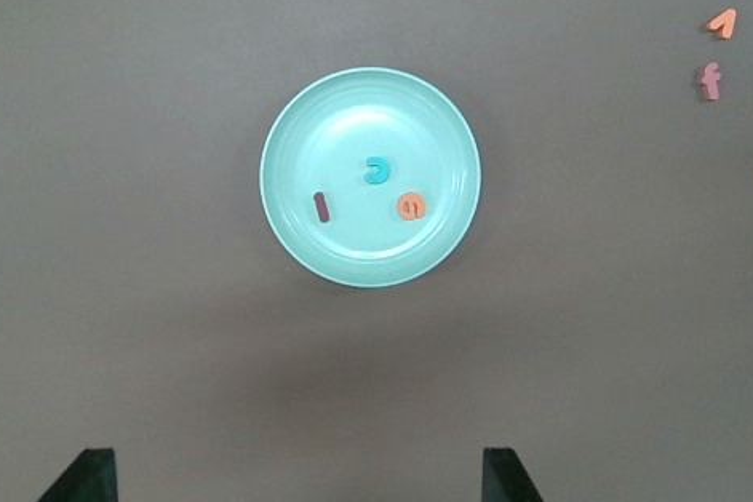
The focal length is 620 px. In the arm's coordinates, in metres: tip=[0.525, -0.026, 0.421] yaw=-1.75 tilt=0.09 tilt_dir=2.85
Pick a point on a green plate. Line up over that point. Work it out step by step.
Green plate: pixel (368, 106)
Where the gripper would land: (334, 213)
Gap right in the image ~ 0.034 m
Gap up in the image ~ 0.098 m
Image right, in the arm's axes = (cos(yaw), sin(yaw)) = (cos(-1.75), sin(-1.75)) = (-0.178, -0.984)
Image up, in the arm's axes = (-sin(yaw), cos(yaw)) = (0.984, -0.178)
Move = gap right * image right + gap up * image up = 0.034 * (-0.178, -0.984) + 0.098 * (0.984, -0.178) = (0.090, -0.051) m
Goal = tip + move = (0.525, -0.026) + (0.090, -0.051) = (0.615, -0.077) m
Length of the move = sqrt(0.090**2 + (-0.051)**2) = 0.103 m
Already lined up (within 0.02 m)? 0.103 >= 0.02, so no
